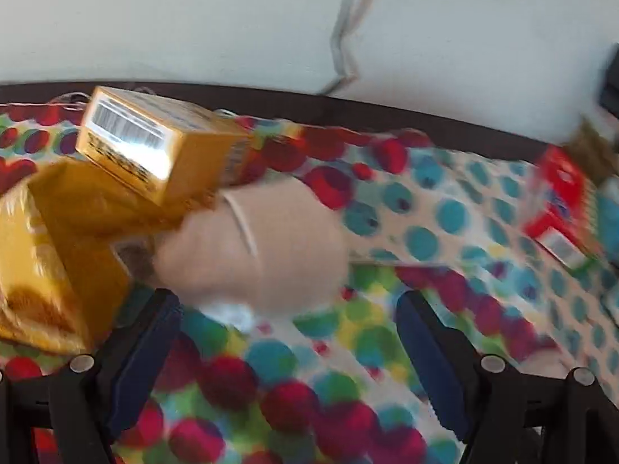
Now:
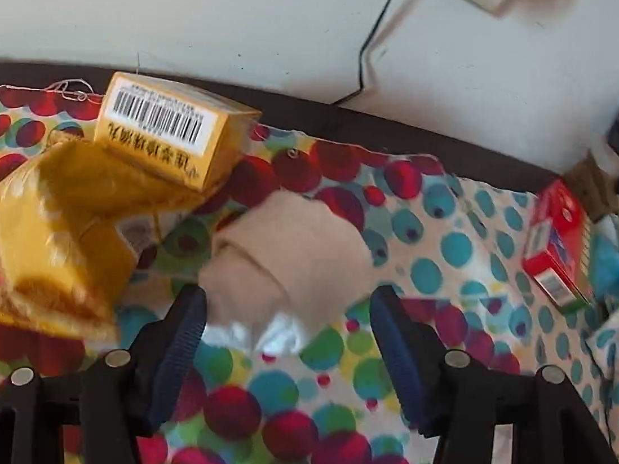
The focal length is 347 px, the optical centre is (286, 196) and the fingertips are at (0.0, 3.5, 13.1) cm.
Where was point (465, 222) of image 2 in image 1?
[458, 190]
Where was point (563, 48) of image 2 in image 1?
[532, 11]
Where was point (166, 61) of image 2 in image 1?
[157, 69]
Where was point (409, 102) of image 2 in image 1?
[392, 85]
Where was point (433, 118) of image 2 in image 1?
[419, 98]
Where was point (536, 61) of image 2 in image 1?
[507, 27]
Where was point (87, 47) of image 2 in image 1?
[83, 63]
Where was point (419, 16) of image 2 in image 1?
out of view
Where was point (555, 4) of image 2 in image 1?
out of view
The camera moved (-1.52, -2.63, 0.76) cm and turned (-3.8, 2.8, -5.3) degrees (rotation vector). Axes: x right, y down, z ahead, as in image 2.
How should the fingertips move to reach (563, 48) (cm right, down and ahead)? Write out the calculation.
In image 1: (532, 11)
Lens distortion: too large to triangulate
Depth ≈ 18.5 cm
Right of the camera ≈ 21.4 cm
Down from the camera ≈ -11.4 cm
Offset = (right, down, depth) − fingertips = (21.4, -11.4, 18.5) − (0.0, 3.5, 13.1) = (21.4, -14.9, 5.4) cm
Would the fingertips close on that exact spot? no
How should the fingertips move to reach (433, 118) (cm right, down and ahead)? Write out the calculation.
In image 1: (419, 98)
Lens distortion: significant, but it mostly cancels in the depth
Corrected for the turn = (419, 98) rotated by (3.8, -2.8, 5.3) degrees = (412, 87)
Parallax in y = 87 − 118 = -31 px
Pixels from centre = 87 − 196 = -109 px
Depth = (focal length × move down − pixels from centre × move ahead) ÷ parallax = (347 × (-2.63) − (-109) × 0.76) ÷ (-31) = (-912.61 − (-82.84)) ÷ (-31) = -829.77 ÷ (-31) = 26.8 cm
Right of the camera ≈ 12.4 cm
Down from the camera ≈ -6.6 cm
Offset = (right, down, depth) − fingertips = (12.4, -6.6, 26.8) − (0.0, 3.5, 13.1) = (12.4, -10.1, 13.7) cm
Would the fingertips close on that exact spot? no
